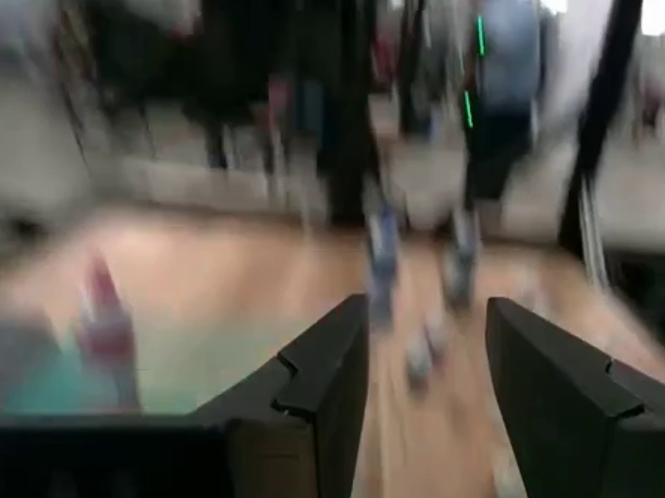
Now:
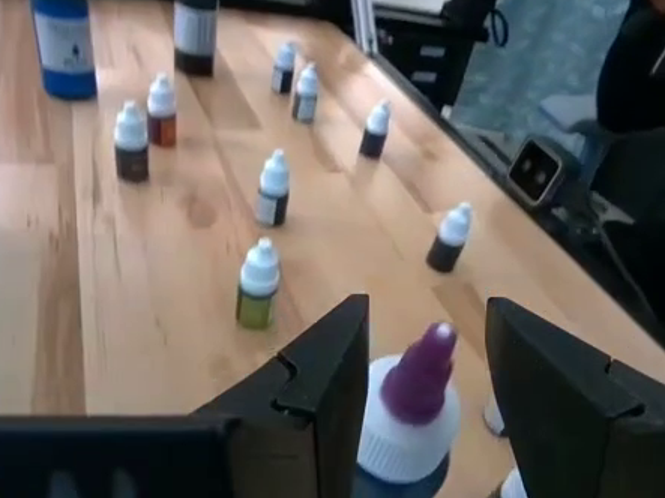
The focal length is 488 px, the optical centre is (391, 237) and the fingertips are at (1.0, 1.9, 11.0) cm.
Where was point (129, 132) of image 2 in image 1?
[416, 355]
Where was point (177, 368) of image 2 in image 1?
out of view
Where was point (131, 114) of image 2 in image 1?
[417, 341]
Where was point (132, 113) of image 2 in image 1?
[418, 340]
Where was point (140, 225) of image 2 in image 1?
[419, 430]
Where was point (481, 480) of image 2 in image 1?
out of view
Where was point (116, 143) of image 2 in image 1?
[407, 363]
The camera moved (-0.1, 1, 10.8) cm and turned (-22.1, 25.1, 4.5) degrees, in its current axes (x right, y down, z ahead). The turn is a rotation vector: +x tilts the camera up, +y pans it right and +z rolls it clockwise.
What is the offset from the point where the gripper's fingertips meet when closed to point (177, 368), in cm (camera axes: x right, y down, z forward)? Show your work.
Same point in image 1: out of view, so can't triangulate
Depth by eye ≈ 21.1 cm
Right of the camera = (x - centre x) × depth / focal length = (177 - 391) × 21.1 / 488 = -9.3 cm
Down from the camera = (y - centre y) × depth / focal length = (368 - 237) × 21.1 / 488 = 5.7 cm
From the fingertips = (right, down, depth) - fingertips = (-9.3, 5.7, 21.1) - (1.0, 1.9, 11.0) = (-10.3, 3.8, 10.1) cm
Is that point where the fingertips would close? no
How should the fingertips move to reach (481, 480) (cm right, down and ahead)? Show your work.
Same point in image 1: out of view, so can't triangulate
Depth by eye ≈ 20.8 cm
Right of the camera = (x - centre x) × depth / focal length = (481 - 391) × 20.8 / 488 = 3.8 cm
Down from the camera = (y - centre y) × depth / focal length = (480 - 237) × 20.8 / 488 = 10.4 cm
From the fingertips = (right, down, depth) - fingertips = (3.8, 10.4, 20.8) - (1.0, 1.9, 11.0) = (2.8, 8.5, 9.8) cm
Is that point where the fingertips would close? no
